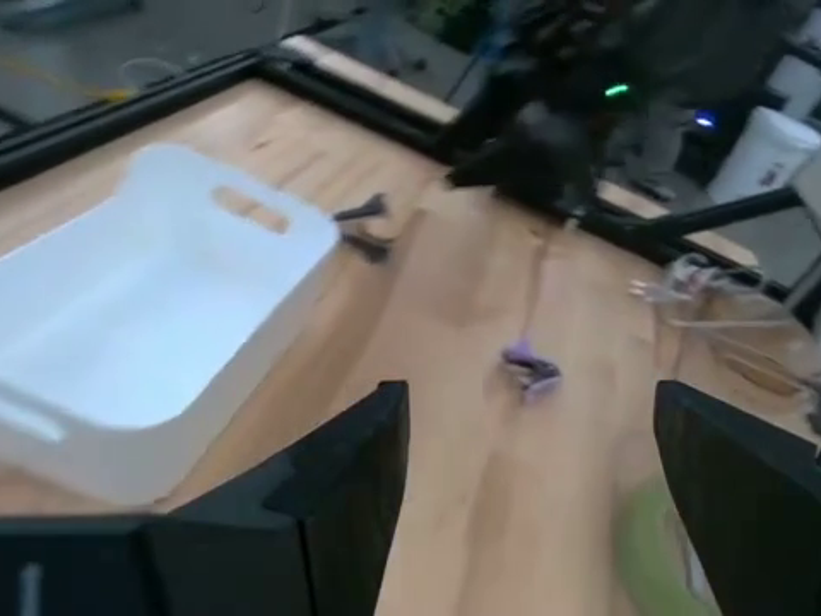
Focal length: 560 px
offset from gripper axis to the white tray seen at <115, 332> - 239 mm to the left and 71 mm down
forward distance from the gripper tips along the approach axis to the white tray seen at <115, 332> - 216 mm
